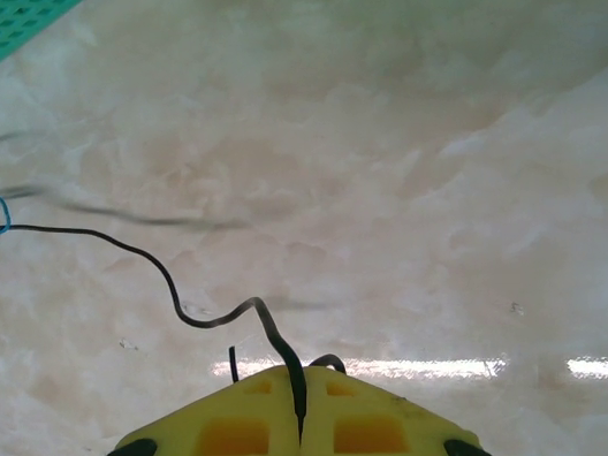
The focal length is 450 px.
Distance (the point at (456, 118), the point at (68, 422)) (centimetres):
28.6
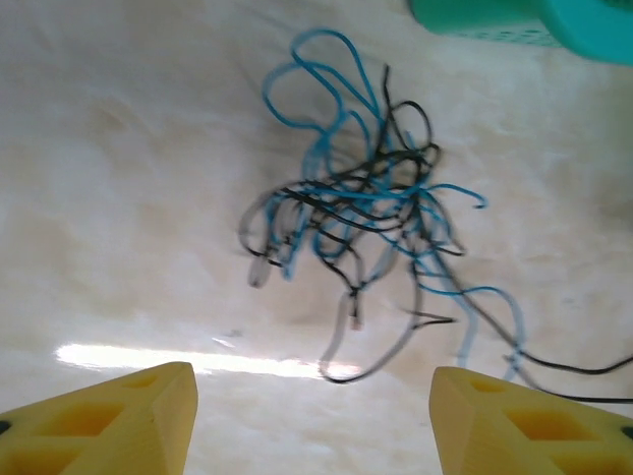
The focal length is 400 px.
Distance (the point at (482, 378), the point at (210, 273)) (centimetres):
13.3
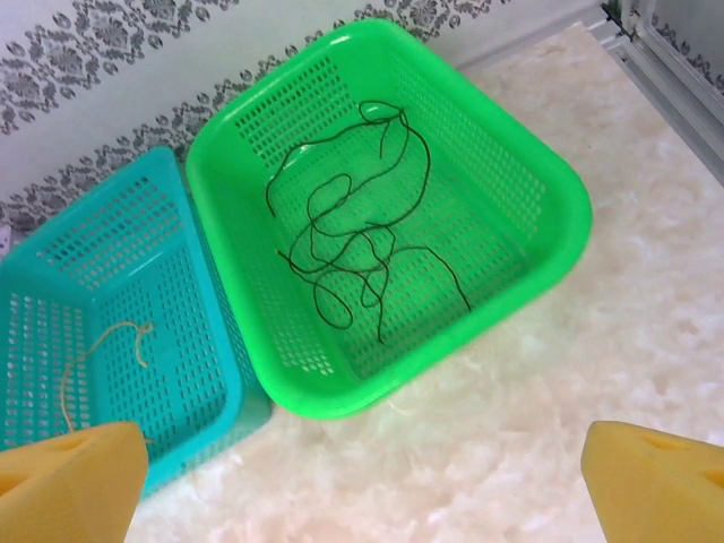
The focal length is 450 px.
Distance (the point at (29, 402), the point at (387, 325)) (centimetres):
36.6
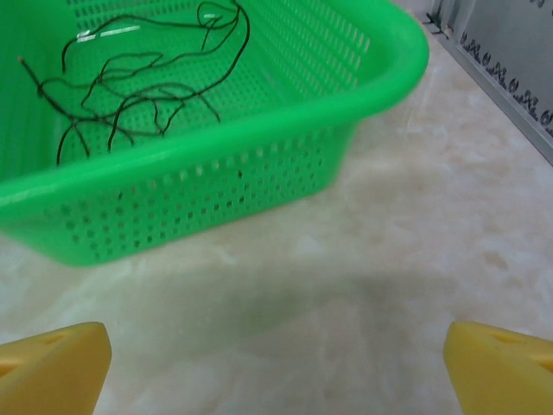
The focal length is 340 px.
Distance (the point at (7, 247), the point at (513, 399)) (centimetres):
26.2
